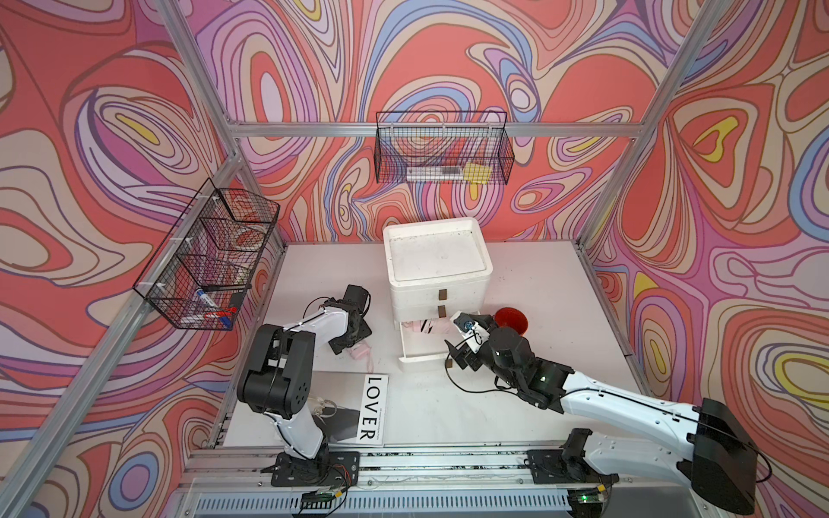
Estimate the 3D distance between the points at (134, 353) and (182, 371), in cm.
15.4
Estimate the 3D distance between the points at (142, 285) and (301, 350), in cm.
40.8
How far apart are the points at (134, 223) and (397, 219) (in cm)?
75.1
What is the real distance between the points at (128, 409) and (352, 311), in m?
0.46
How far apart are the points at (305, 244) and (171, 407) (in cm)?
69.5
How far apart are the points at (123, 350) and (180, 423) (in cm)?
28.4
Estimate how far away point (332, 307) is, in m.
0.70
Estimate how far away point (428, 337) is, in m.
0.95
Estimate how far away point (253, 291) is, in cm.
107.0
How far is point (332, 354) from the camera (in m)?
0.87
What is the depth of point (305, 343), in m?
0.50
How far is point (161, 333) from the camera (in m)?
0.70
